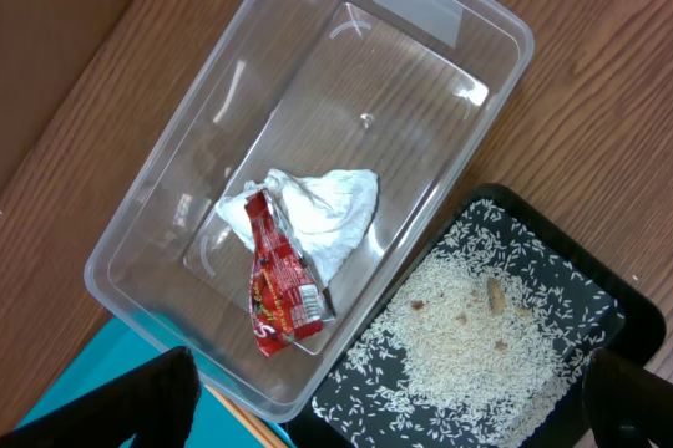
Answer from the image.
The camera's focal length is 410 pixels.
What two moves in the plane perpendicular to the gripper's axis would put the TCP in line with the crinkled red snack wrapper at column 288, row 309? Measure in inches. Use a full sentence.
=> Move the gripper 3.4 in to the left and 5.4 in down.
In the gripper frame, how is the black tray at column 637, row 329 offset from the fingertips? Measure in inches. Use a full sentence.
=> Shift 7.9 in to the right, 5.7 in down and 7.6 in forward.
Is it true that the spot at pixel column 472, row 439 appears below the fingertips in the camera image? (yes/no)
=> Yes.
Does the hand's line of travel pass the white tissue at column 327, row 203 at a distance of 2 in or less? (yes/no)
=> No
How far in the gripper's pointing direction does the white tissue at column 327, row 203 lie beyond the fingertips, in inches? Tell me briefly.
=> 9.9 in.
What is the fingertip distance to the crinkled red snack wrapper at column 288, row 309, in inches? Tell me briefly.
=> The gap is 10.4 in.
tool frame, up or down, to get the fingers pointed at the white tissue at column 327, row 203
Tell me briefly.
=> Shift down.
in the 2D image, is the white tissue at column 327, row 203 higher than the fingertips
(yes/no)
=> Yes.
